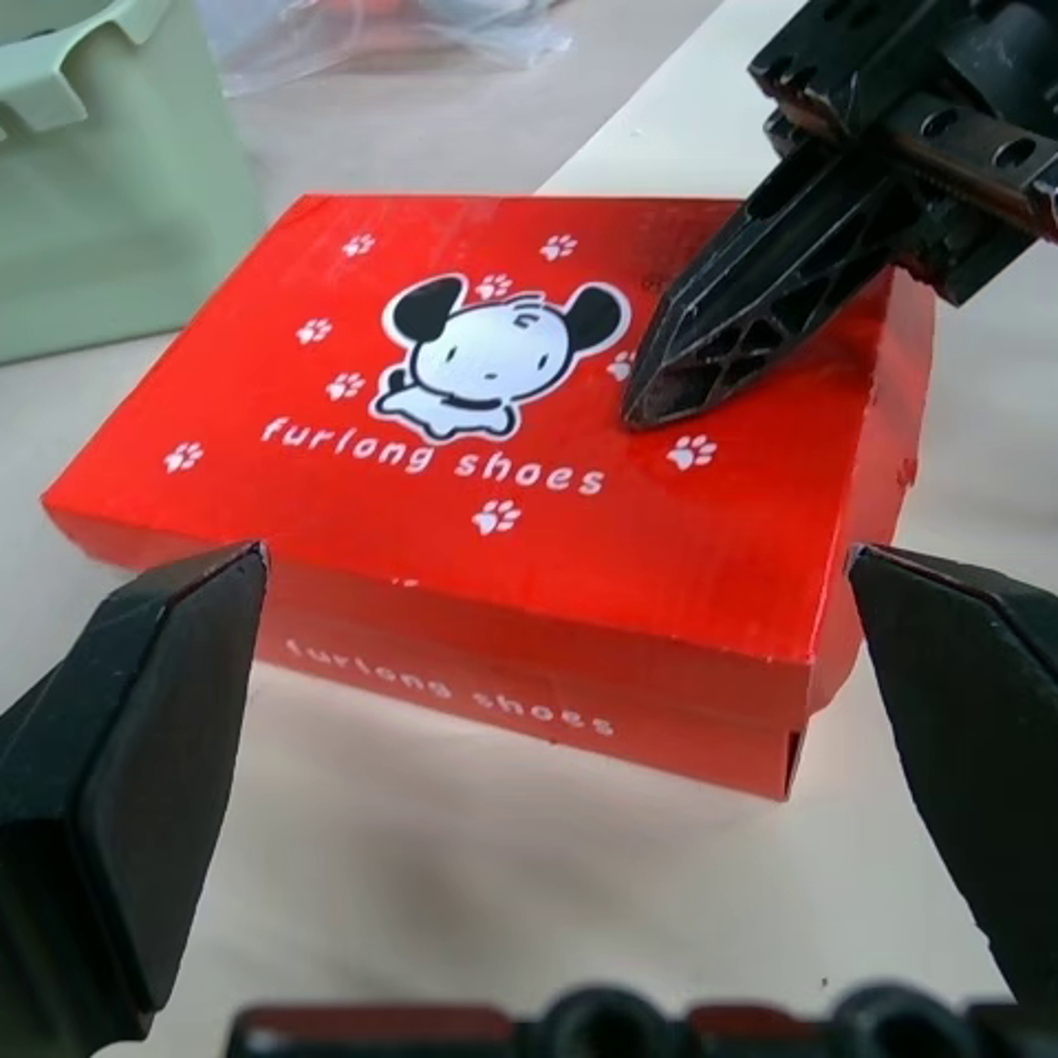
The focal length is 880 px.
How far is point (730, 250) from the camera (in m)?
0.189
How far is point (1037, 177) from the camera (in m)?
0.136
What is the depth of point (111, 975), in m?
0.066
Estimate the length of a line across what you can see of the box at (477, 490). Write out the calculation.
True size ~ 15.8 cm
Endpoints: (420, 701), (558, 200)
Size in pixels = sqrt((558 - 420)**2 + (701 - 200)**2) = 520 px
